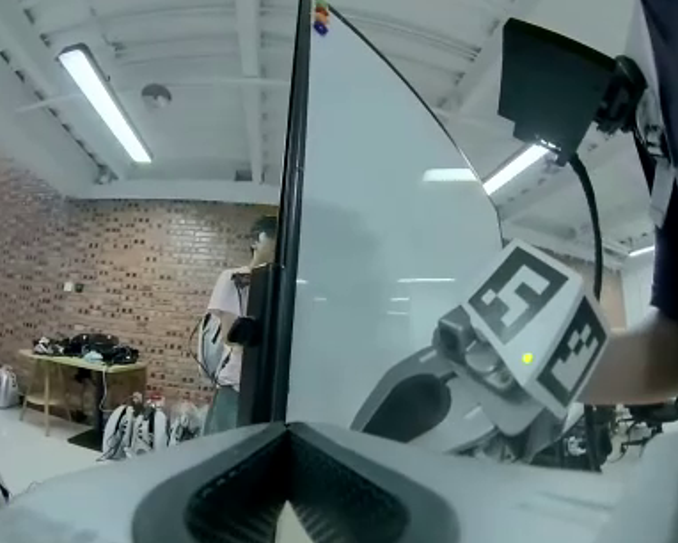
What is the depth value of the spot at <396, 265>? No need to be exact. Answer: The spot at <396, 265> sits about 40 centimeters away.
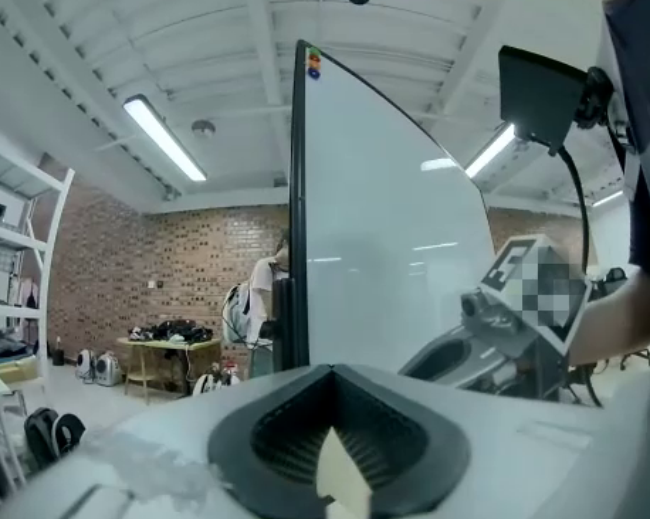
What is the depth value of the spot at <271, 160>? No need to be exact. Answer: The spot at <271, 160> sits about 243 centimeters away.
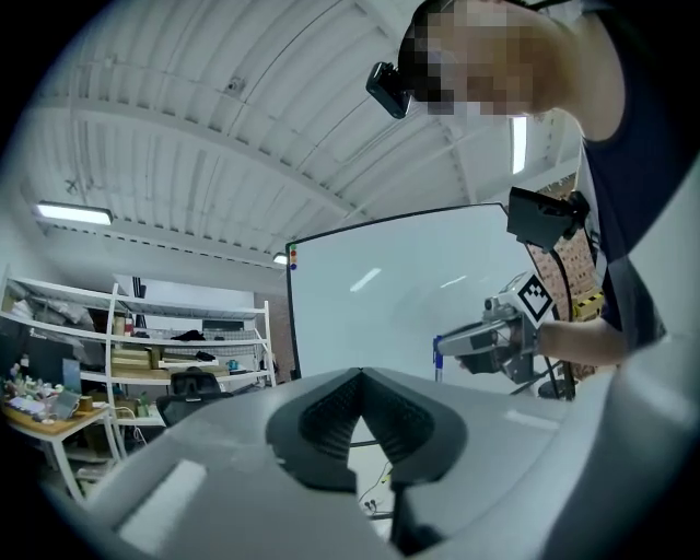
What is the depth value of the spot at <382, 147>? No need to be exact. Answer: The spot at <382, 147> sits about 137 centimeters away.
